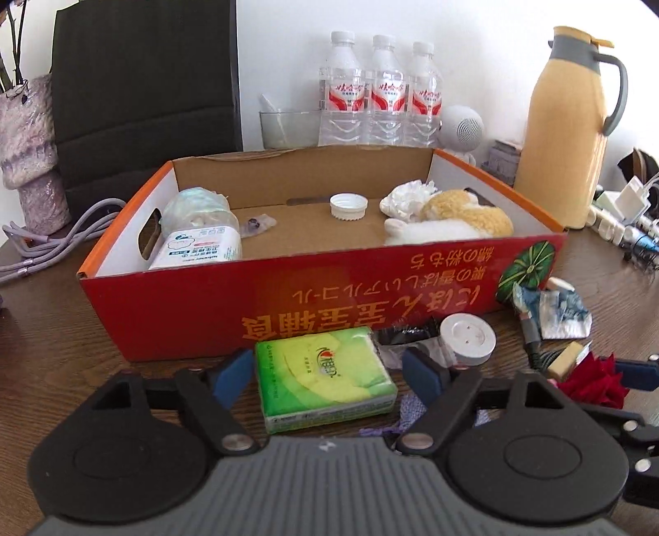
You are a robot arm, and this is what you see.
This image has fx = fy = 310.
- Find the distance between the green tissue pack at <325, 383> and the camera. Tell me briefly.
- 14.4 centimeters.
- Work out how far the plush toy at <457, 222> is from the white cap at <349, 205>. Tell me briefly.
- Looks like 13.3 centimeters.
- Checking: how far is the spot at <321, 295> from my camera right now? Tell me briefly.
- Roughly 16.2 centimeters.
